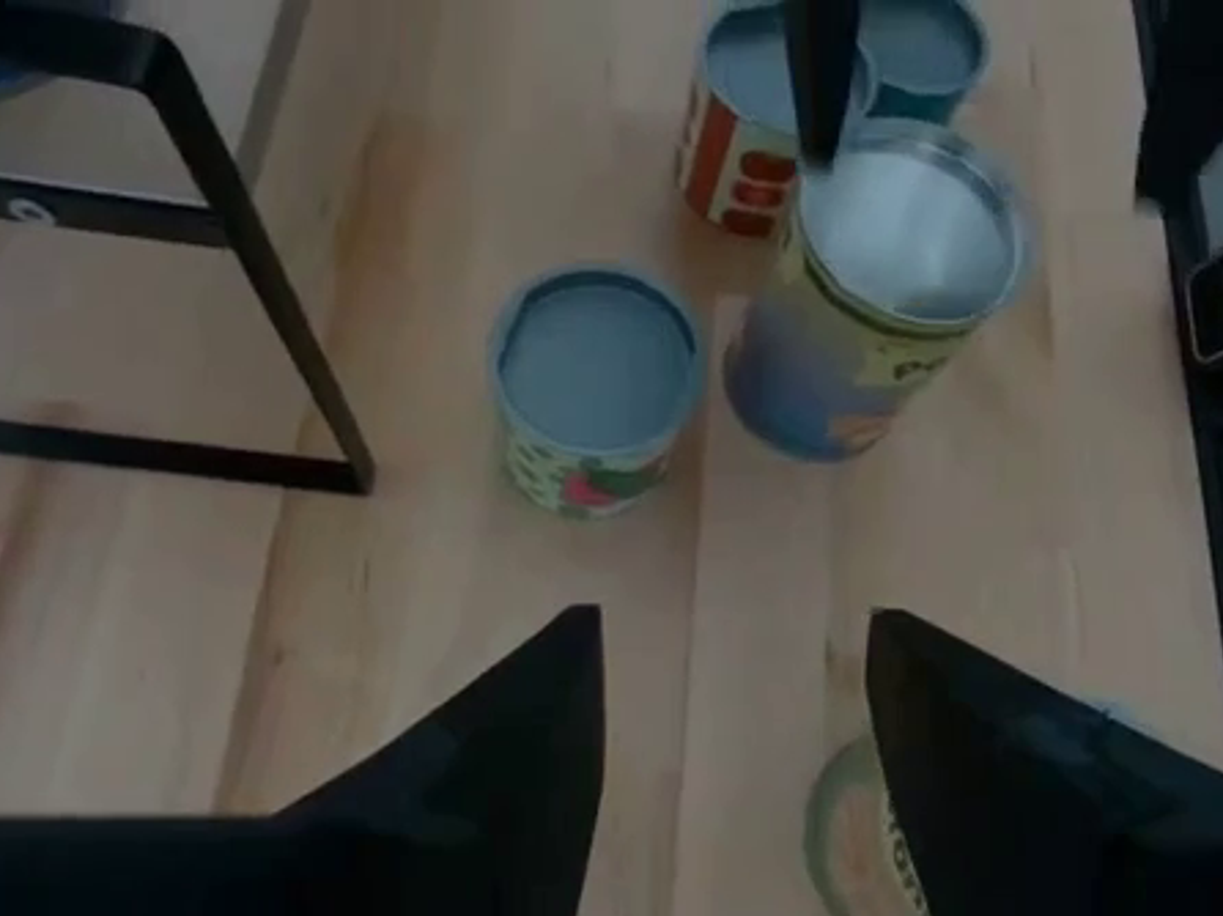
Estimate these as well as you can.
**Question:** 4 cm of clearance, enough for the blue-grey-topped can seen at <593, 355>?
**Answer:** No

